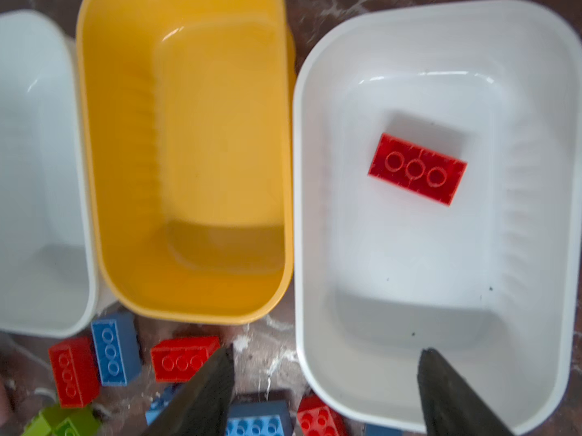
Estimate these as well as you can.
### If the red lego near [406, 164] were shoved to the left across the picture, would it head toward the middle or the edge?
The middle

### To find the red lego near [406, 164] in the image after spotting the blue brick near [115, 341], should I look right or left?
Right

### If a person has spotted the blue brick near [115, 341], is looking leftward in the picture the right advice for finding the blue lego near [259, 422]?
No

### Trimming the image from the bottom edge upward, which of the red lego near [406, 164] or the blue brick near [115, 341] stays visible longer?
The red lego

